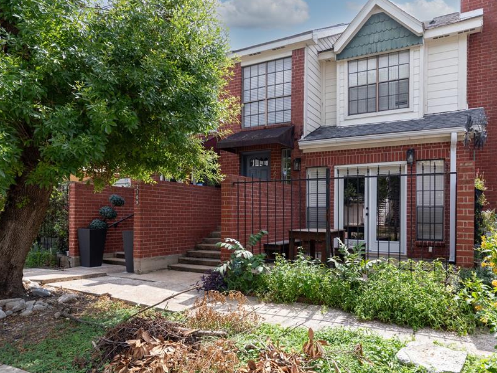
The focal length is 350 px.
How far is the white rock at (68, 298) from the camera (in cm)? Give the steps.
Edge pixels: (57, 300), (77, 296)
Actual size: about 30.1 cm
Apparent size = sqrt((77 - 57)^2 + (300 - 296)^2) = 20 px
Distance from the camera = focal length * actual size / apparent size = 350 * 30.1 / 20 = 526.8 cm
